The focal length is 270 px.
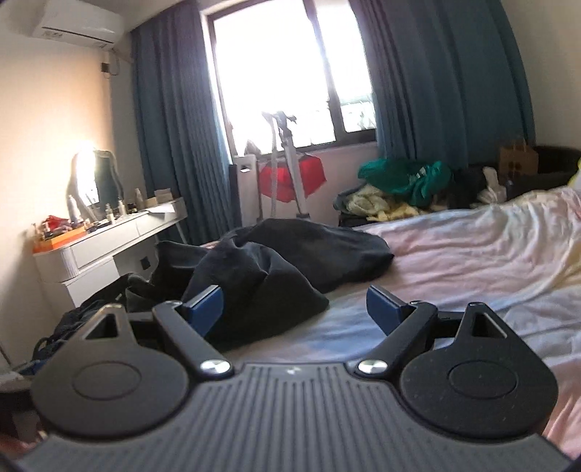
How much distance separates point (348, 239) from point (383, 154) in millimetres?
1282

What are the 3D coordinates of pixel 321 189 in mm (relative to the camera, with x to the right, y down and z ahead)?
(177, -262, 1845)

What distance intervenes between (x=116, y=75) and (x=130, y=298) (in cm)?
225.2

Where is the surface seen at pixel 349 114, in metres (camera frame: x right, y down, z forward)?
(0.396, -0.838, 1.870)

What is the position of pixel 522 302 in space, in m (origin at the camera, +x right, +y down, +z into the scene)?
(0.364, 0.121, 0.312)

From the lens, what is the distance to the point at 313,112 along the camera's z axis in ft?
6.307

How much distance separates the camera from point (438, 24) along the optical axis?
128.9 centimetres

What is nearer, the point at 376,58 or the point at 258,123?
the point at 376,58

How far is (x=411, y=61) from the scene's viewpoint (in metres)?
1.436

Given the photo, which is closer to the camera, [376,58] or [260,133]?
[376,58]

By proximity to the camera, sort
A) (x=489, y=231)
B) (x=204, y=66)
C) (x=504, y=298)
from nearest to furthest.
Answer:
1. (x=504, y=298)
2. (x=489, y=231)
3. (x=204, y=66)

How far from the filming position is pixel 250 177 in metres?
1.368

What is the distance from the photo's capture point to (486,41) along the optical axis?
4.042ft

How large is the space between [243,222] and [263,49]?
60.07 inches

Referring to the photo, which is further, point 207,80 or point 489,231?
point 207,80

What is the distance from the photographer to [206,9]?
1668 millimetres

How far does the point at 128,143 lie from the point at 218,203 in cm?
97.7

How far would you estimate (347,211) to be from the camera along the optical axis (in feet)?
5.307

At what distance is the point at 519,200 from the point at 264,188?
1296 millimetres

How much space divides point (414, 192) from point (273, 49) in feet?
5.079

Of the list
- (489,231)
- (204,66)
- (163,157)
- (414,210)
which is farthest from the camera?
(163,157)

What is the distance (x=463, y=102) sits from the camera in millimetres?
1435

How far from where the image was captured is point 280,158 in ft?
5.020
